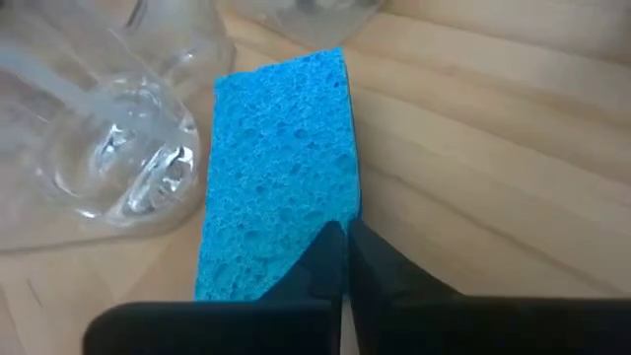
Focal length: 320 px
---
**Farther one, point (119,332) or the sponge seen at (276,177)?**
the sponge seen at (276,177)

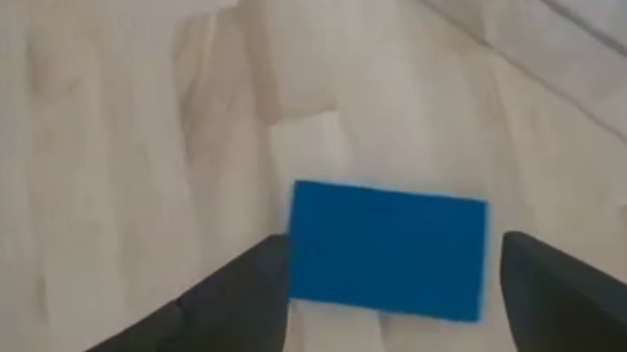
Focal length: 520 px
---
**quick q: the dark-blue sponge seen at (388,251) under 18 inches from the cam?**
yes

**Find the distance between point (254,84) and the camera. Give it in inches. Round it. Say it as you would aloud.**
twelve inches

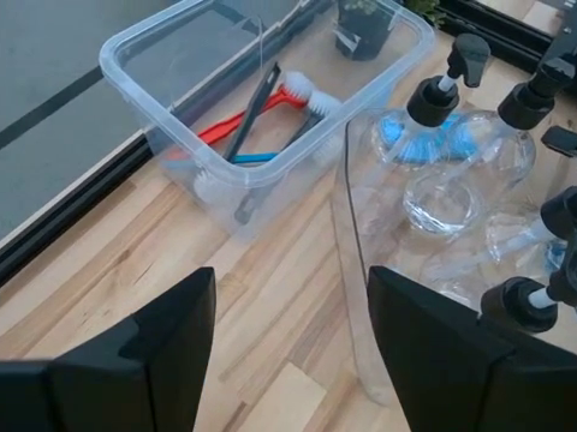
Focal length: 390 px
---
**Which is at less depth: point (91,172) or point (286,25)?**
point (91,172)

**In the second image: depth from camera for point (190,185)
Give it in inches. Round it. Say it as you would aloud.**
twelve inches

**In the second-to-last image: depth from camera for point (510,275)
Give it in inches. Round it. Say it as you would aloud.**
four inches

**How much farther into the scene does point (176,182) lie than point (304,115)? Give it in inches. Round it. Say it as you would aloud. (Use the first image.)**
two inches

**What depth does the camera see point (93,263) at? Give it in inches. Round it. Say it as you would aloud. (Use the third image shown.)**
fourteen inches

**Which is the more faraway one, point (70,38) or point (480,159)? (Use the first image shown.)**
point (70,38)

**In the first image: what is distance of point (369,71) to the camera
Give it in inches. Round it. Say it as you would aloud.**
seven inches

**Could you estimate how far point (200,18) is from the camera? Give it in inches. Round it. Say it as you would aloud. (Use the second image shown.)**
thirteen inches

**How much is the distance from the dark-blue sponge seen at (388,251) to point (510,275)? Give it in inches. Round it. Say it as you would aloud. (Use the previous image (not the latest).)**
seven inches

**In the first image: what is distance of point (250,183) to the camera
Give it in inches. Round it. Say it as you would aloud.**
five inches

